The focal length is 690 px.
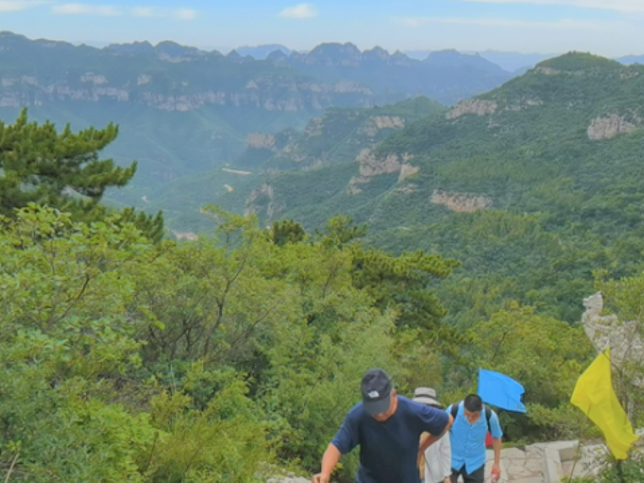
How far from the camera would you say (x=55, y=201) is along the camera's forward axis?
46.9ft

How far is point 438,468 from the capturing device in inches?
229

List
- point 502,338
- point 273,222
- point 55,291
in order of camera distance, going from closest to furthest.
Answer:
point 55,291, point 502,338, point 273,222

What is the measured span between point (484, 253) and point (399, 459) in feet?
201

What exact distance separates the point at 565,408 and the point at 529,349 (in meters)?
7.92

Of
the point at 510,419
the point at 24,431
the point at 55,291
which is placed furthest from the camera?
the point at 510,419

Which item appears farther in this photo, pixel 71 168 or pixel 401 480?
pixel 71 168

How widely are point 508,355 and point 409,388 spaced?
416 centimetres

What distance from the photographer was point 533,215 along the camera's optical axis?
7267 cm

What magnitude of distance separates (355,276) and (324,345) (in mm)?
11397

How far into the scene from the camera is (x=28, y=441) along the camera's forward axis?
405cm

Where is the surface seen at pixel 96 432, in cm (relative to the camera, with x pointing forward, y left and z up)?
(457, 152, -128)

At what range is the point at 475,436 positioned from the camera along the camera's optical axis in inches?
257

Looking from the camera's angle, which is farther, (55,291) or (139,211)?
(139,211)

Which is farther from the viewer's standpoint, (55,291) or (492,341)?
(492,341)

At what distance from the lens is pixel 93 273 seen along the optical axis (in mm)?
5240

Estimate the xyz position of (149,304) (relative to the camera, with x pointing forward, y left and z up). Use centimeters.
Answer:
(826, 208, -77)

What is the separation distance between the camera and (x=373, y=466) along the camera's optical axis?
4.53 meters

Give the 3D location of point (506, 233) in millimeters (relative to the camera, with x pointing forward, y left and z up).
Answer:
(69164, -18278, 763)

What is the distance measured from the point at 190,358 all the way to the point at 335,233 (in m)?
16.4

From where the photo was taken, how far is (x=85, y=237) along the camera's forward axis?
5614mm

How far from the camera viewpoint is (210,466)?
544 cm

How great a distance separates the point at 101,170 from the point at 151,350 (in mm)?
8368
